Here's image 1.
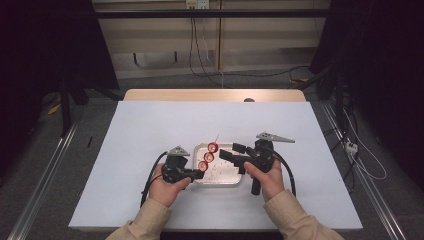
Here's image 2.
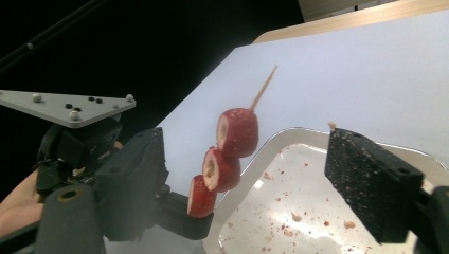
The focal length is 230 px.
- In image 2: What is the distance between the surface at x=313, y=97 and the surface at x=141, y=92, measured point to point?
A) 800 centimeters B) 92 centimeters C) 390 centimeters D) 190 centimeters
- B) 92 centimeters
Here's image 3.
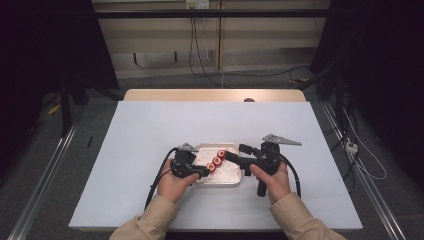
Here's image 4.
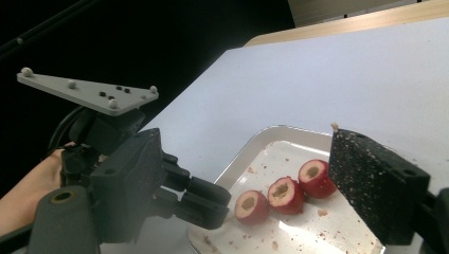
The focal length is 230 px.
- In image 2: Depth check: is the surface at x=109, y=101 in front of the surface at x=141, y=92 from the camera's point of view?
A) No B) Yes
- B) Yes
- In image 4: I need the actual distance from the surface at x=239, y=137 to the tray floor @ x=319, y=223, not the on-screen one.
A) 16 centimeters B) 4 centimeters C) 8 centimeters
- A) 16 centimeters
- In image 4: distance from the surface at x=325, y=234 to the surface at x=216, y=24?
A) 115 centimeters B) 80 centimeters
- A) 115 centimeters
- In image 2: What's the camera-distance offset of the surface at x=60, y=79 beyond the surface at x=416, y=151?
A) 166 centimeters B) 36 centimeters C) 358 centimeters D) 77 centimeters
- D) 77 centimeters
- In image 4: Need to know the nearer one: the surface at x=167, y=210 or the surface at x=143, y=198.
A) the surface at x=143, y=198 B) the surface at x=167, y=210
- A) the surface at x=143, y=198
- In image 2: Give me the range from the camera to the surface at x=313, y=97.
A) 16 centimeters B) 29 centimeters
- B) 29 centimeters
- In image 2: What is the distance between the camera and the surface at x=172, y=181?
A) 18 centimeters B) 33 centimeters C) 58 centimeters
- B) 33 centimeters
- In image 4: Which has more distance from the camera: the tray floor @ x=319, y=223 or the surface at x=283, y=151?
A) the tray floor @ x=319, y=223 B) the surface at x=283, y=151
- B) the surface at x=283, y=151
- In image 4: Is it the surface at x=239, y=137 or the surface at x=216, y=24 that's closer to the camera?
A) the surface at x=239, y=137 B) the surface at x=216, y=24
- A) the surface at x=239, y=137
